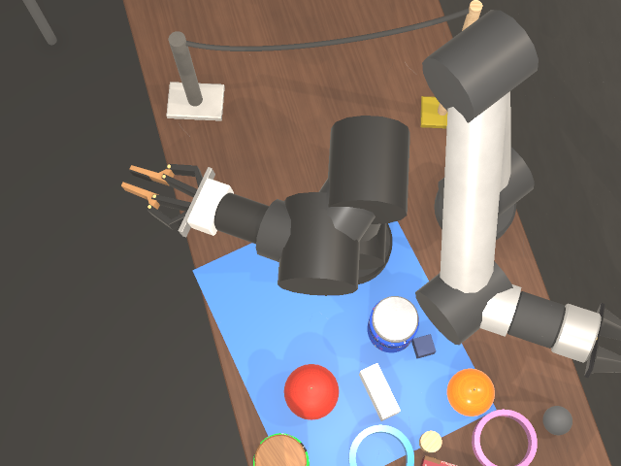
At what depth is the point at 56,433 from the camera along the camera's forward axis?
235.3cm

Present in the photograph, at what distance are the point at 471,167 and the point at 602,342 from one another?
3.044 feet

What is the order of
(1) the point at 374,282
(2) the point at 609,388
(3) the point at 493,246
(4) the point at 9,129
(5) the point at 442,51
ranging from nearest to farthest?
1. (5) the point at 442,51
2. (3) the point at 493,246
3. (1) the point at 374,282
4. (2) the point at 609,388
5. (4) the point at 9,129

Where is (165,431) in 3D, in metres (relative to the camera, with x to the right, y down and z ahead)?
(-0.360, 0.492, 2.353)

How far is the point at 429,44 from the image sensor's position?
159.9 cm

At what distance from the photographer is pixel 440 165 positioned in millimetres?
1540

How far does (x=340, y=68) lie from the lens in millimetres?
1588

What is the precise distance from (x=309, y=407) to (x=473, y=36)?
1.882ft

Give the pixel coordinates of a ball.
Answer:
(557,420)

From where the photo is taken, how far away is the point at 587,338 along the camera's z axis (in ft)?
4.199

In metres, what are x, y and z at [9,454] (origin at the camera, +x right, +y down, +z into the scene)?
(-0.743, 0.547, 2.340)

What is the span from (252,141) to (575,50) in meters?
0.606

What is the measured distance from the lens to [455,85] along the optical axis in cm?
112.8

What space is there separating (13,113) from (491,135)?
1762mm

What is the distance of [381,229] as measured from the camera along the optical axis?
4.487ft

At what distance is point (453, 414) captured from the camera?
4.690 feet

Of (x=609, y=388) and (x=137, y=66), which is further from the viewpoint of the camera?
(x=137, y=66)

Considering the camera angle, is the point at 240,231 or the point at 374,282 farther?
the point at 374,282
